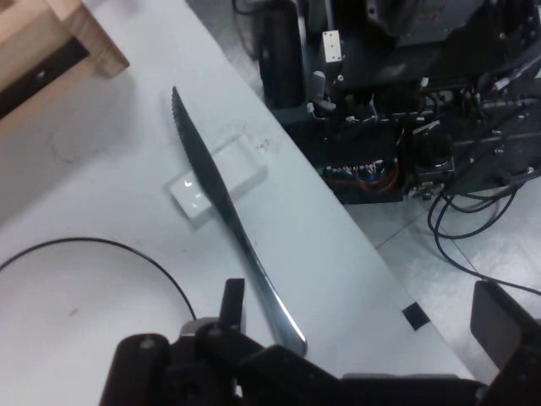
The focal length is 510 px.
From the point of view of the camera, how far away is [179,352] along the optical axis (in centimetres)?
13.0

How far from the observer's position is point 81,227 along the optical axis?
388 mm

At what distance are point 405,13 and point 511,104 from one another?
0.225 m

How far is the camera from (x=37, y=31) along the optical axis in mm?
299

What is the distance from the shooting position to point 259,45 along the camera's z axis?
32.41 inches

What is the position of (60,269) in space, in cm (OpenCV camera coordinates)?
(-15.6, 5.0, 38.3)

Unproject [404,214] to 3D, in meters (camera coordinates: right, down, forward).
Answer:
(0.241, 0.022, 0.924)

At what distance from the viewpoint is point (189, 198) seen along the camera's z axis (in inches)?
14.73

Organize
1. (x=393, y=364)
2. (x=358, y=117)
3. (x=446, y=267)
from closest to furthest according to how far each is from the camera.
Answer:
1. (x=393, y=364)
2. (x=358, y=117)
3. (x=446, y=267)

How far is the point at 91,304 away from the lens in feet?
1.250

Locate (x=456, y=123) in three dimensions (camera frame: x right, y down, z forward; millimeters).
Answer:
(267, -113, 742)

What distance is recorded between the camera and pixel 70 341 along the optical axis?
0.379 m

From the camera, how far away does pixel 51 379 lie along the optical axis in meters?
0.376

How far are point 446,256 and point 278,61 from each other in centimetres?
45.2

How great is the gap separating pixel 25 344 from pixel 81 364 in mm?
44

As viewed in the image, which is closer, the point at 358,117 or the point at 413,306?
the point at 413,306

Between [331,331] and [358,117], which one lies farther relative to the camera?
[358,117]

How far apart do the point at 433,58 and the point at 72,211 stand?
0.538 m

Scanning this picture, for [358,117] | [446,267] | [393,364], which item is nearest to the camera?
[393,364]

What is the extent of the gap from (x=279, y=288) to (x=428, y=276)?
1.977 ft

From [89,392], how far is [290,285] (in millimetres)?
165

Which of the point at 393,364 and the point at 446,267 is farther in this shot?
the point at 446,267

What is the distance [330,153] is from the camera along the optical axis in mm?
747
